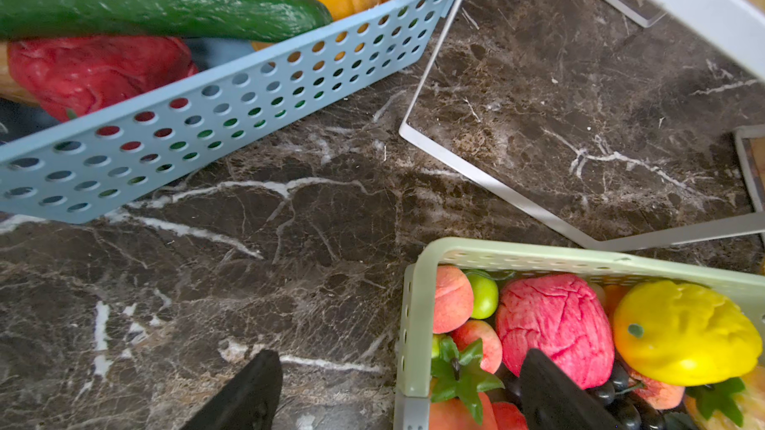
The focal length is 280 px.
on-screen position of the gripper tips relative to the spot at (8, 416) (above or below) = Above.
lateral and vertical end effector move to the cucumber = 2.4 in left, 4.3 in up.
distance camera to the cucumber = 5.2 in.
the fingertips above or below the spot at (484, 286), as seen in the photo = Below.
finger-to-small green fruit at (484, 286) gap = 4.3 in.
